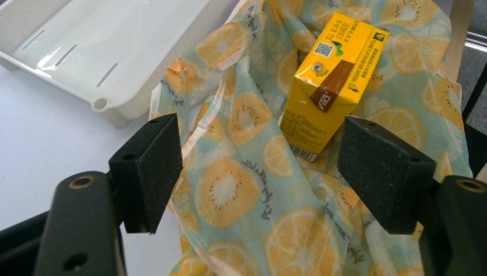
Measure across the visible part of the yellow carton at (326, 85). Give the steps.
Real size ~ 3.8 cm
Endpoints: (297, 71), (357, 101)
Size in the image = sqrt((357 - 297)**2 + (101 - 71)**2) = 67 px
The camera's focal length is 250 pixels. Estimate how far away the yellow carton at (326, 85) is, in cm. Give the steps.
Distance = focal length * real size / size in the image = 250 * 3.8 / 67 = 14.2 cm
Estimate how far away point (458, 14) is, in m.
0.315
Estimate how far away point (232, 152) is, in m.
0.184
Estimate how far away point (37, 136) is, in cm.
25.6
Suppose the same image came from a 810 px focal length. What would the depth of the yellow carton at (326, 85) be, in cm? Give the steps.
Distance = focal length * real size / size in the image = 810 * 3.8 / 67 = 45.9 cm
